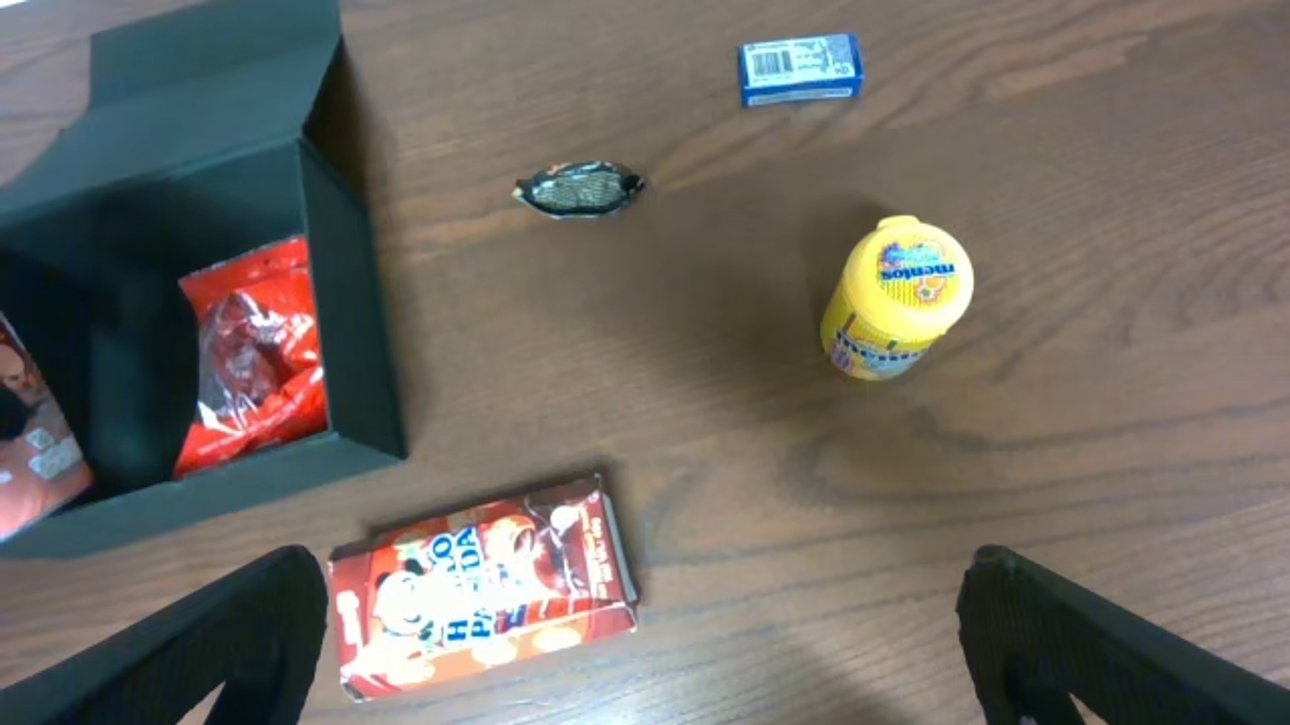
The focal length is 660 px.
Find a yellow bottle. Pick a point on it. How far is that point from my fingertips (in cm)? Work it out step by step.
Where the fingertips would meet: at (637, 599), depth ≈ 9.5 cm
Yellow bottle: at (901, 295), depth ≈ 29.2 cm
Forward = object depth − fingertip depth = 29.2 − 9.5 = 19.7 cm
Right of the fingertips ≈ 11.8 cm
Down from the fingertips ≈ -6.4 cm
Total distance = √(forward² + right² + down²) = √(19.7² + 11.8² + (-6.4)²) = 23.8 cm
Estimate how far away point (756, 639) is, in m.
0.335
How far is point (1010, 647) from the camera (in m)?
0.085
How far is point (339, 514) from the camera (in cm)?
37.6
